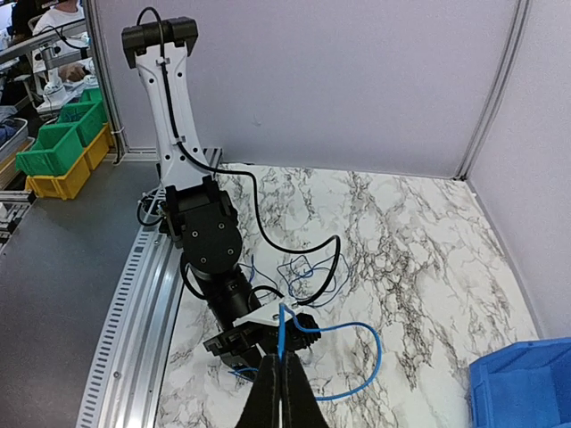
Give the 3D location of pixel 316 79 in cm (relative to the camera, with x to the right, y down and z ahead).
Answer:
(9.1, -31.4, 68.3)

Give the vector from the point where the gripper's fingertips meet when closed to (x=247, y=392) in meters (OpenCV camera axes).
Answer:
(-0.045, 0.210, 0.299)

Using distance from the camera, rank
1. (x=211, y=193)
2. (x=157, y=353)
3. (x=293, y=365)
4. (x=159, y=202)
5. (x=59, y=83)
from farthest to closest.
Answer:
(x=59, y=83) → (x=159, y=202) → (x=157, y=353) → (x=211, y=193) → (x=293, y=365)

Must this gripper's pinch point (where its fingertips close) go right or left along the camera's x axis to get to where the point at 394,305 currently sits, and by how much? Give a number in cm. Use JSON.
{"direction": "right", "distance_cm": 20.7}

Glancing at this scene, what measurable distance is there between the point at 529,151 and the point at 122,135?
1055 millimetres

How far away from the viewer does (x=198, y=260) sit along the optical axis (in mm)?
277

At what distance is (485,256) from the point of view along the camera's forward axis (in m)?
0.587

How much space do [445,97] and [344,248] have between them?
0.486 metres

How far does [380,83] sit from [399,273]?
44.7 cm

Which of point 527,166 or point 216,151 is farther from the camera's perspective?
point 216,151

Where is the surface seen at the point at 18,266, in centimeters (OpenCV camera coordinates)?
(-58.0, 12.1, 51.1)

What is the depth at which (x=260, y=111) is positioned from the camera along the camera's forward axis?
0.748m

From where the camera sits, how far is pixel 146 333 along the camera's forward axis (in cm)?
44.9

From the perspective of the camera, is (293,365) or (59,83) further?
(59,83)

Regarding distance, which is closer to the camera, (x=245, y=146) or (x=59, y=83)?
(x=245, y=146)

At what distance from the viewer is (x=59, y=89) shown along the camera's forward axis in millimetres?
1032

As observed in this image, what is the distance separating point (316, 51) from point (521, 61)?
1.719 ft

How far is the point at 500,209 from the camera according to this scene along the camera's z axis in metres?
0.656

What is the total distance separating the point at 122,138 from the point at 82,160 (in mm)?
140

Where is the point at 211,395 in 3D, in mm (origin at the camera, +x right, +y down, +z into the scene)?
(-97, 266, 386)

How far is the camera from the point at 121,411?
0.350 meters

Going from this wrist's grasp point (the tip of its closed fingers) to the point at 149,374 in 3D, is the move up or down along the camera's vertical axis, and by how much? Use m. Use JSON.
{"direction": "down", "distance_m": 0.197}

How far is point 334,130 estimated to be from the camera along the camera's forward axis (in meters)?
0.777

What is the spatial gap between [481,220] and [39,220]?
1.115m

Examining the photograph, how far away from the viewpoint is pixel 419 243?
610mm

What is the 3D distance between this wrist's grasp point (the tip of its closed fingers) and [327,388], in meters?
0.379

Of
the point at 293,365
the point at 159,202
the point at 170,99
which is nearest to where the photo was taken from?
the point at 293,365
